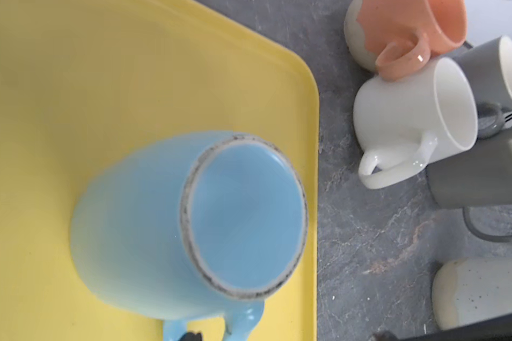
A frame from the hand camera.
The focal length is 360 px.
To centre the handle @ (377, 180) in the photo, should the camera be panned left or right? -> right
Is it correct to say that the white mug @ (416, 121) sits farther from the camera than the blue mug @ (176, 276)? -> yes
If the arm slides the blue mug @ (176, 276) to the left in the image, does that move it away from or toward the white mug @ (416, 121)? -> away from
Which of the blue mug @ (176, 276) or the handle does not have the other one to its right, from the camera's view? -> the handle
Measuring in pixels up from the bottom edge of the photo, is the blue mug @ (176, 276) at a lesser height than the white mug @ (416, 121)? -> yes
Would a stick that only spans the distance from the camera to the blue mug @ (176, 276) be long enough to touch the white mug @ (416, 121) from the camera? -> no
